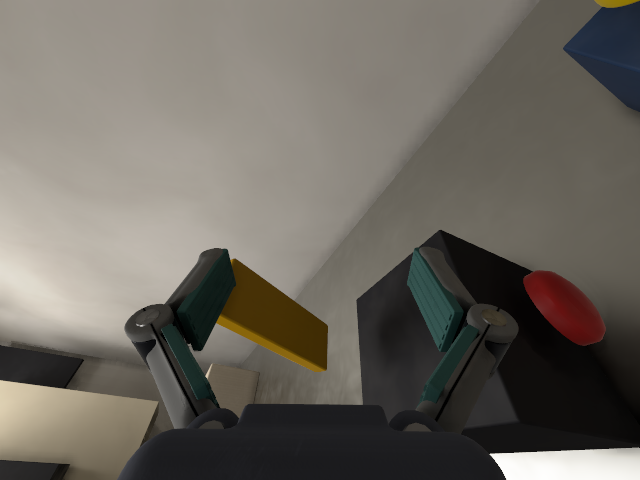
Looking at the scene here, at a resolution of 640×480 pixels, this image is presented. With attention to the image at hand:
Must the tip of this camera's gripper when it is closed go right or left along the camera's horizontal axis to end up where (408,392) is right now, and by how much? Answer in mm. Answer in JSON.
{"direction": "right", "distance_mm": 68}

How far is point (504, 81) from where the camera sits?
1.257 ft

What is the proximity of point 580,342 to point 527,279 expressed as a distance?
0.04 metres

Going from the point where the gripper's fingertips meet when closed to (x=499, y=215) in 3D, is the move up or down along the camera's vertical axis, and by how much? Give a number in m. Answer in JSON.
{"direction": "up", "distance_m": 0.045}

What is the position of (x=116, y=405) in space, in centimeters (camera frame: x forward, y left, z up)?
(133.4, 109.4, -89.0)

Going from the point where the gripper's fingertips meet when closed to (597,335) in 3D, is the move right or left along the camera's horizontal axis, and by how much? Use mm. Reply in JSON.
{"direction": "right", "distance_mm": 169}

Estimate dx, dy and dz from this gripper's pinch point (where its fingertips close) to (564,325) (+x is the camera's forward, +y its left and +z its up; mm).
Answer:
(18, -151, -39)

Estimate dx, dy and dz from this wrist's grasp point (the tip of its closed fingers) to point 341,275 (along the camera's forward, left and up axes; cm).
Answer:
(55.6, -6.0, -8.5)

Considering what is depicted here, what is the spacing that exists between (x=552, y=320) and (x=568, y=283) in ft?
0.11

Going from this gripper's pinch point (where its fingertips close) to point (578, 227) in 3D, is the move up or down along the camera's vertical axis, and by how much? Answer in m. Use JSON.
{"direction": "up", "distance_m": 0.026}

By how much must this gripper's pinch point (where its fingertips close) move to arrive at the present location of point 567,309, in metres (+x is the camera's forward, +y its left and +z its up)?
(0.017, -0.152, -0.029)

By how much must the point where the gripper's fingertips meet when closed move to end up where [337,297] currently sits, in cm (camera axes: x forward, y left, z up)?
(53.2, -4.7, -14.1)

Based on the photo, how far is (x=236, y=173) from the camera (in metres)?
0.66

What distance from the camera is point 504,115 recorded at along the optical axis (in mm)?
361

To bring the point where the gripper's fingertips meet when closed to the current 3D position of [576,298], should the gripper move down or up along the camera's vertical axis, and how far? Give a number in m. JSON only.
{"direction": "down", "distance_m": 0.023}

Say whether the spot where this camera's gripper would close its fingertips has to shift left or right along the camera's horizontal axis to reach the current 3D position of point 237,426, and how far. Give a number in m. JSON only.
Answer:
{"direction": "left", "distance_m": 0.018}

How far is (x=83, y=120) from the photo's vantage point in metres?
0.58

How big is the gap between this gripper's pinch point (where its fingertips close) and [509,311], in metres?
0.15

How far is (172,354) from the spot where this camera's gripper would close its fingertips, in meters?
0.08

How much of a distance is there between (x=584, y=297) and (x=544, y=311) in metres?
0.03
